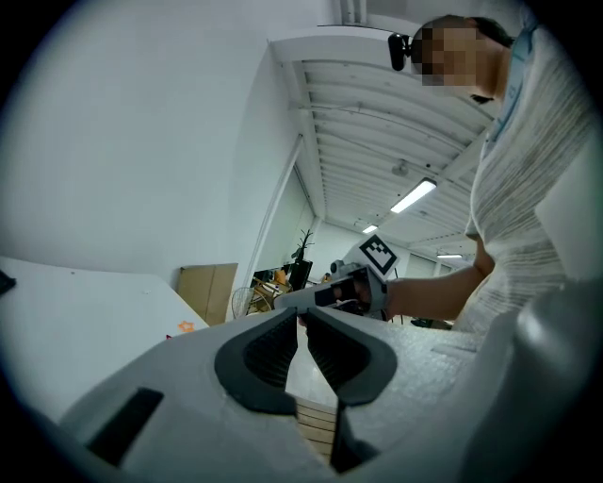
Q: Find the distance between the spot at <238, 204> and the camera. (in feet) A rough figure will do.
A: 3 feet
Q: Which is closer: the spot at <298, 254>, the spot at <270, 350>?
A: the spot at <270, 350>
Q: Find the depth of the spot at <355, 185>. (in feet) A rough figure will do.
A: 9 feet
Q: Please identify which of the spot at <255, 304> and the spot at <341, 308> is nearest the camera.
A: the spot at <341, 308>
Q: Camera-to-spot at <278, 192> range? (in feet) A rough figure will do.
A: 5 feet
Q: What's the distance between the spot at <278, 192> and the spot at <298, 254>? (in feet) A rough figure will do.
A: 6 feet
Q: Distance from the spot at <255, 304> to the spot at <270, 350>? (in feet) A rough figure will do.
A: 6 feet
